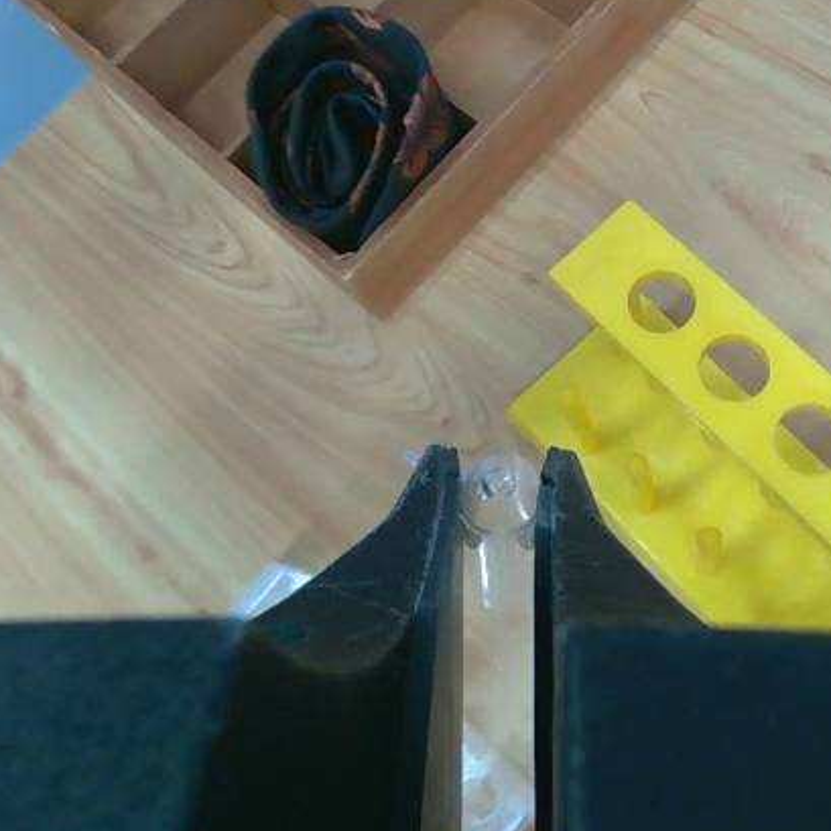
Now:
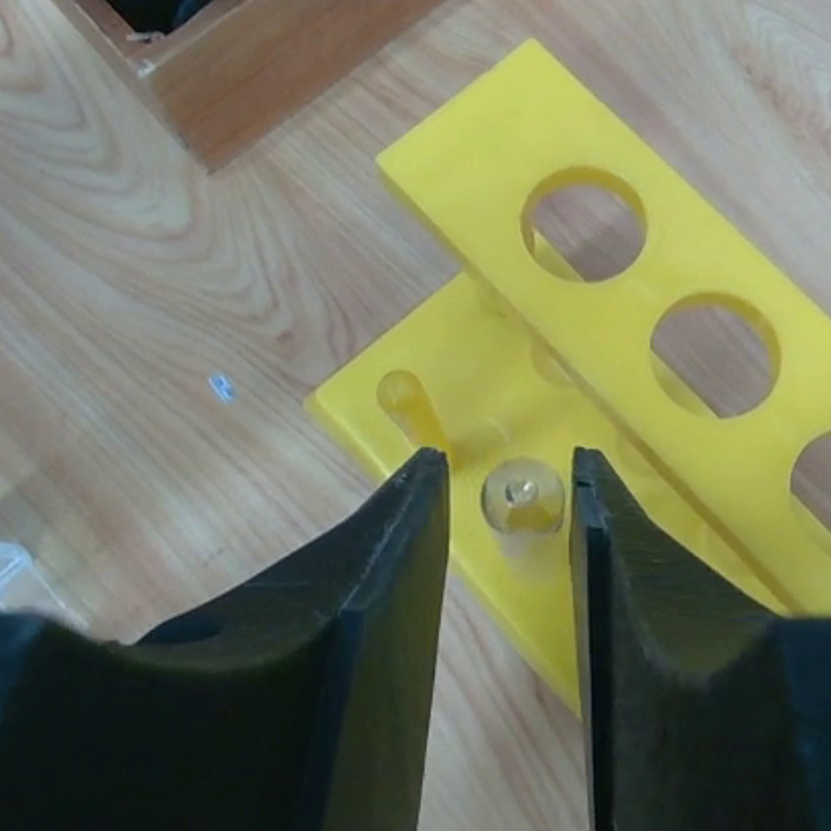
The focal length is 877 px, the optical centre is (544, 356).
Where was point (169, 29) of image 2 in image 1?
[356, 248]
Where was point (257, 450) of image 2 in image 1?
hidden
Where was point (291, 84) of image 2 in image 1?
[427, 259]
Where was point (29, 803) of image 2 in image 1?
on the gripper
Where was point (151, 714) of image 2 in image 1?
on the gripper
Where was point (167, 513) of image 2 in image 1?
hidden
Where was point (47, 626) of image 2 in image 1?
on the gripper
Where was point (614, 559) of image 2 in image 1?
on the gripper
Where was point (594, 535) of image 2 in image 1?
on the gripper
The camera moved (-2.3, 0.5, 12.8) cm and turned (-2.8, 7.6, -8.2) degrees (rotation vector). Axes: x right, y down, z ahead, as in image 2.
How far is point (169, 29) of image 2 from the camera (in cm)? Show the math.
In image 1: (356, 248)
Lens distortion: small
Corrected for the turn = (356, 248) rotated by (2.8, -7.6, 8.2) degrees = (250, 164)
Parallax in y = 164 - 29 = 135 px
Pixels from centre = 164 - 356 = -192 px
Depth = (focal length * move down - pixels from centre * move ahead) / parallax = (877 * 0.5 - (-192) * 12.8) / 135 = (438.5 - (-2457.6)) / 135 = 2896.1 / 135 = 21.5 cm
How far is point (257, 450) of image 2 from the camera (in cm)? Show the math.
In image 1: hidden, so can't triangulate
Depth: about 23.0 cm
